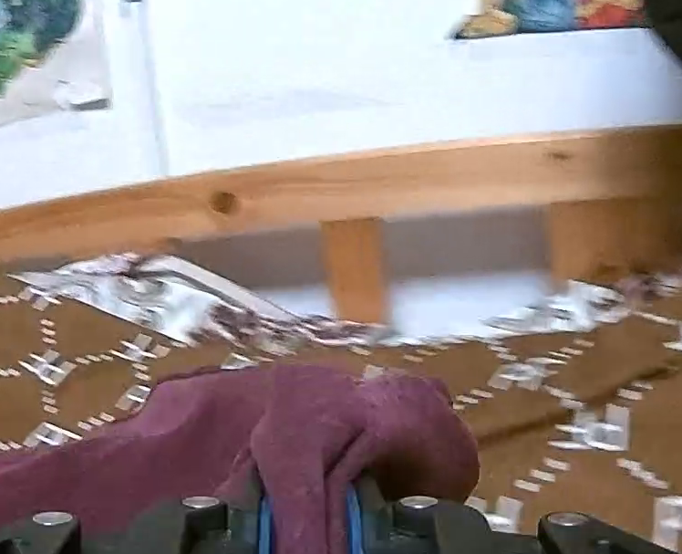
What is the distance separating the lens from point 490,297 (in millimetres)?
585

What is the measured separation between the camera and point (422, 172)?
1.794 feet

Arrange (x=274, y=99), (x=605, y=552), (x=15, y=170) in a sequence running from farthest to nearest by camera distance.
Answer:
1. (x=15, y=170)
2. (x=274, y=99)
3. (x=605, y=552)

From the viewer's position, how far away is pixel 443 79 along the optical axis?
586 millimetres

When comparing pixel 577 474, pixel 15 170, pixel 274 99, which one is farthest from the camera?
pixel 15 170

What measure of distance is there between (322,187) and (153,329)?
7.12 inches

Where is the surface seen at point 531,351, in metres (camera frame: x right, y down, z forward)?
(0.111, 0.043, 0.389)

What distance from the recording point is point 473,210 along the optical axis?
0.566 metres

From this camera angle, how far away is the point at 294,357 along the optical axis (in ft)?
1.535

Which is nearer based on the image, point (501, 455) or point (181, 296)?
point (501, 455)

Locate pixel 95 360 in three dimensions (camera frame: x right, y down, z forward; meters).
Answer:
(-0.189, 0.064, 0.501)

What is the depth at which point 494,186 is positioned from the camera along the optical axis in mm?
535

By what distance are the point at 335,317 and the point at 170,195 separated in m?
0.185

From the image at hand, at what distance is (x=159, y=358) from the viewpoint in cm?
49.6

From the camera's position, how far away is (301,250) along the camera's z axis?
0.603 metres

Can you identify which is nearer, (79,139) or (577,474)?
(577,474)

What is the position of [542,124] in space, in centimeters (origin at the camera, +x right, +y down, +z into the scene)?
(17.7, -13.4, 57.4)

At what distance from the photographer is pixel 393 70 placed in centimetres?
59.5

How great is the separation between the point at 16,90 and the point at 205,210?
0.293 meters

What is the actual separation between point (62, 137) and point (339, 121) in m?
0.304

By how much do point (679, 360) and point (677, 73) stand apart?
331 mm

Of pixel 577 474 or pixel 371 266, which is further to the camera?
pixel 371 266

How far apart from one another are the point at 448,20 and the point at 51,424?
0.466 m
